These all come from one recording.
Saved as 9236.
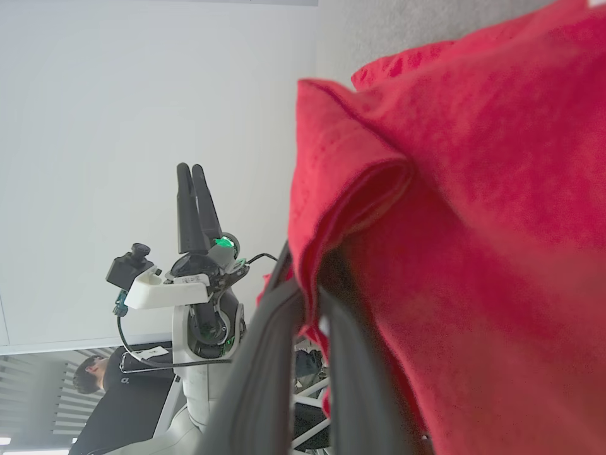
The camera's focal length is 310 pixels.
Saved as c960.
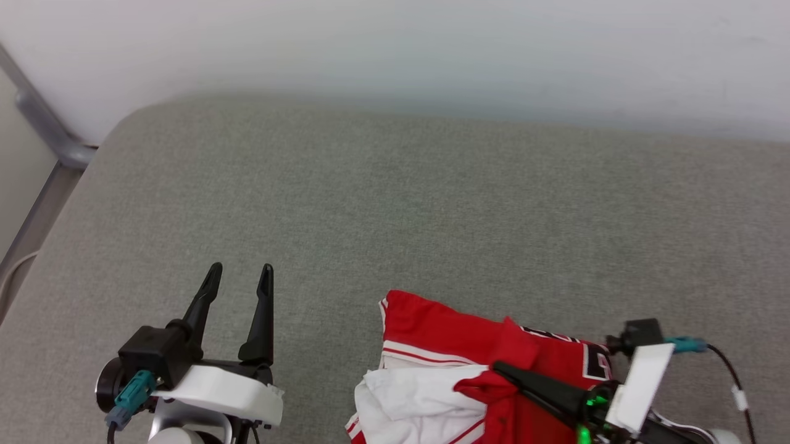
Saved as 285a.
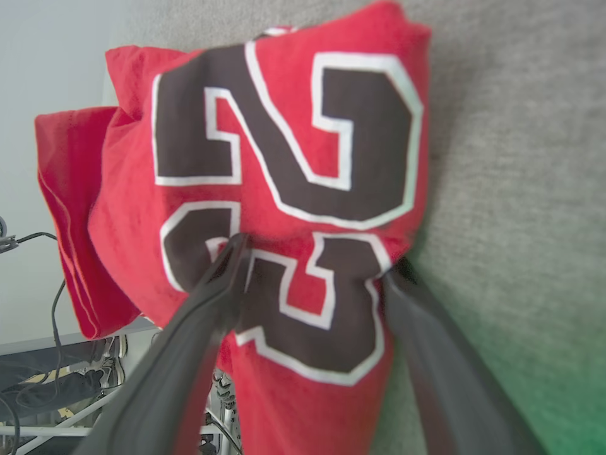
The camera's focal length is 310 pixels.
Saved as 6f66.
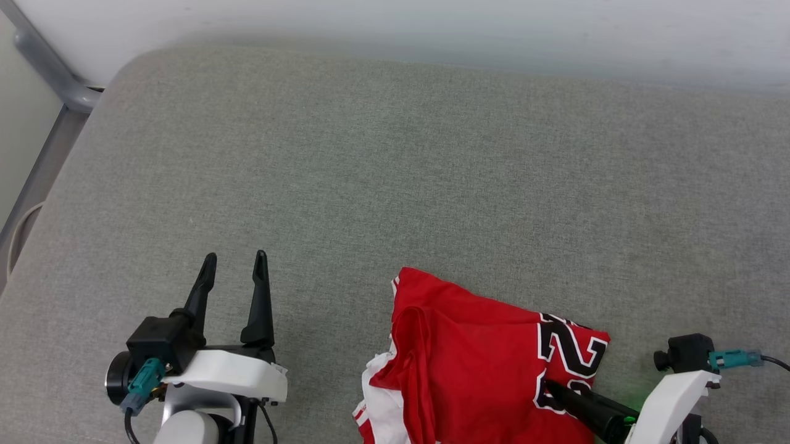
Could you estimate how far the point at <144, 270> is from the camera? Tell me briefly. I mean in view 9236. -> 0.311 m from the camera.
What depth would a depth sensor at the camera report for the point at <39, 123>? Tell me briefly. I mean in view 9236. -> Somewhere near 0.664 m.
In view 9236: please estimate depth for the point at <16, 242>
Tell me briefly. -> Roughly 0.730 m.
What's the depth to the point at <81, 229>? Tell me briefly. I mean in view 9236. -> About 0.740 m from the camera.
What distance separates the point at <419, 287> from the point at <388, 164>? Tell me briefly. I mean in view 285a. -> Looks like 0.033 m.
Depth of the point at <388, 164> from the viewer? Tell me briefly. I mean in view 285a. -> I'd say 0.075 m.
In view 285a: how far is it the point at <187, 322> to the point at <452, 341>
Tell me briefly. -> About 0.059 m, straight-line.
